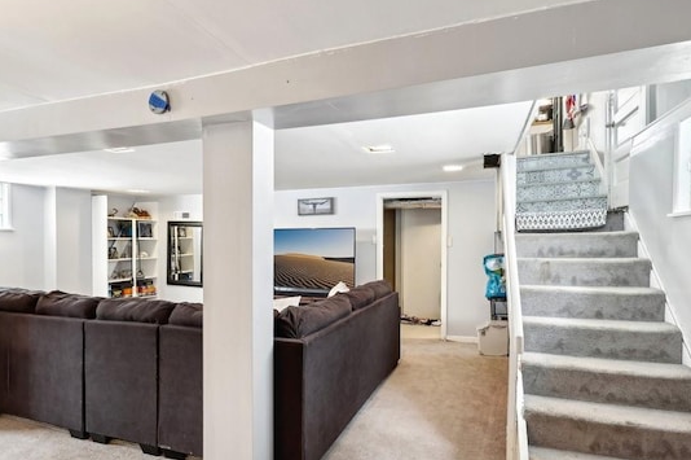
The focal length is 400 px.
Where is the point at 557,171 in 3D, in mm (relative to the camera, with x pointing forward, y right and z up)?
(3856, 2053, 559)

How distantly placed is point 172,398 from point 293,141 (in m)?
1.94

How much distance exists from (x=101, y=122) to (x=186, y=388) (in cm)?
150

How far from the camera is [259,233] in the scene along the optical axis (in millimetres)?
1909

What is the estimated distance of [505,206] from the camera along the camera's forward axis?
9.46 feet

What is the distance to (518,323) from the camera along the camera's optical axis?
2253 millimetres

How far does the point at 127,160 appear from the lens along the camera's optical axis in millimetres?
3780

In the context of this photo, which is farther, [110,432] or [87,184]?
[87,184]

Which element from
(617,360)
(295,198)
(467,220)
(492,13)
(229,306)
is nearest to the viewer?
(492,13)

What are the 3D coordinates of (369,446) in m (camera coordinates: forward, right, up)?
(2.46, 0.15, -1.36)

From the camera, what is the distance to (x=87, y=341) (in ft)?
8.41

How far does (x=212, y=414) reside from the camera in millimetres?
1943

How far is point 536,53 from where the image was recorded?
1259 mm

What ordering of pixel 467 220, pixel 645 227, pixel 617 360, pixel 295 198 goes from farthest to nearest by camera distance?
pixel 295 198
pixel 467 220
pixel 645 227
pixel 617 360

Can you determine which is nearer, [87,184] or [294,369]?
[294,369]

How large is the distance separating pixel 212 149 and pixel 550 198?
3.05 meters

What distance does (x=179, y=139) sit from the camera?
221 centimetres

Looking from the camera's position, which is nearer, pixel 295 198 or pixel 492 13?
pixel 492 13

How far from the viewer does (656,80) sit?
143 cm

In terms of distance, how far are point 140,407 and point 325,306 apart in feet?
4.15

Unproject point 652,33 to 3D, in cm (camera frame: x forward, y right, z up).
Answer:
(114, 88, 56)

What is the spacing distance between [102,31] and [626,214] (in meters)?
3.70

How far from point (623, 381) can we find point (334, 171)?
3.13 metres
